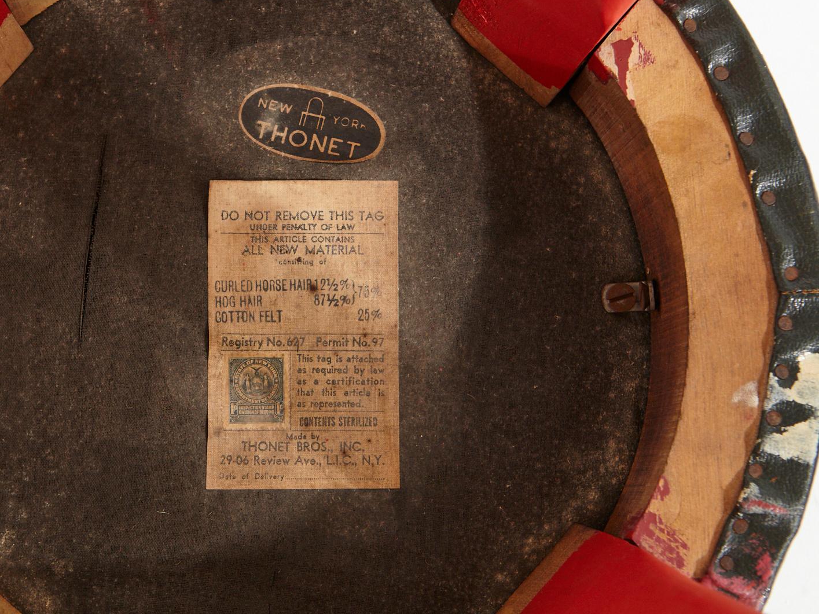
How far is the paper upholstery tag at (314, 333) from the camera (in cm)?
30.6
